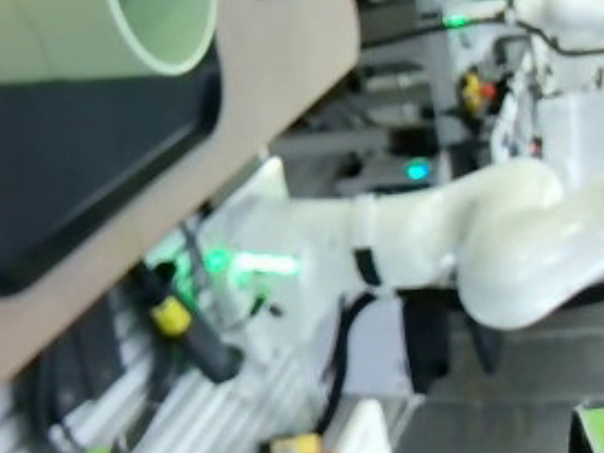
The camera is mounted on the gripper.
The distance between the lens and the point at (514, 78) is 2.55 m.
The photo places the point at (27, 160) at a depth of 0.46 m.
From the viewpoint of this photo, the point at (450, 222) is 0.88 m away.
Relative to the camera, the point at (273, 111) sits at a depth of 0.78 m.
